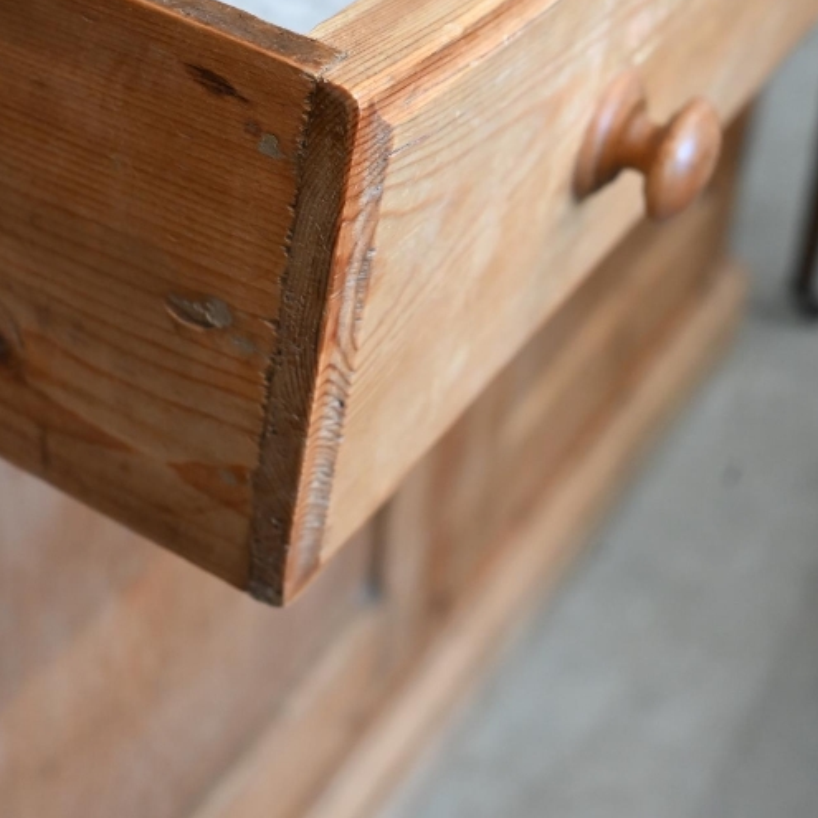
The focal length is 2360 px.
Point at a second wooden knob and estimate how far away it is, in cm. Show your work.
Position in the image: (650, 149)
Edge pixels: (585, 137), (718, 161)
Size in the image = √((718 − 585)² + (161 − 137)²) = 135 px
Actual size ≈ 4.9 cm
Depth = focal length × actual size ÷ size in the image = 2360 × 4.9 ÷ 135 = 85.7 cm
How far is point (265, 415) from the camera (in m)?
0.753
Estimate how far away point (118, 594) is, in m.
1.198
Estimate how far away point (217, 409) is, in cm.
76.4
